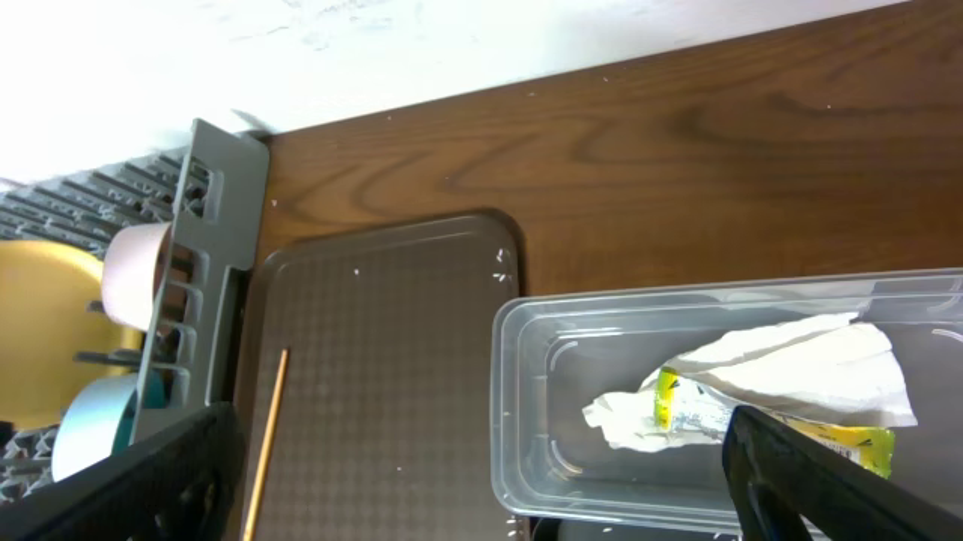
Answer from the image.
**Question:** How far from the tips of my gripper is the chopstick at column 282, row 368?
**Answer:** ~44.9 centimeters

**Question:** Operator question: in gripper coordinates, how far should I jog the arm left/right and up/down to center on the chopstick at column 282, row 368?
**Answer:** left 19.9 centimeters; down 22.6 centimeters

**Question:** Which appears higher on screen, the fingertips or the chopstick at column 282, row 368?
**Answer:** the chopstick at column 282, row 368

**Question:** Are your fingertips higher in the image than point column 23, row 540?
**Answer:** yes

